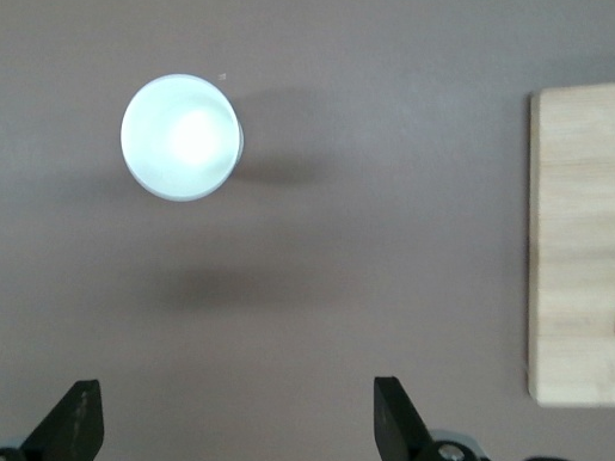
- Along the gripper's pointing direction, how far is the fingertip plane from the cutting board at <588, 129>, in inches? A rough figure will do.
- 7 inches along the approach axis.
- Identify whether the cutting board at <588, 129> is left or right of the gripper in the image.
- My answer: right.
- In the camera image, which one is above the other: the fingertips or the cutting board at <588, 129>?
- The cutting board at <588, 129> appears above the fingertips in the camera image.
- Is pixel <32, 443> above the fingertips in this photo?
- No.
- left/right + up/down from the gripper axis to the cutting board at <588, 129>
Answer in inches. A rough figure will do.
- Move the gripper 9 inches right and 4 inches up.
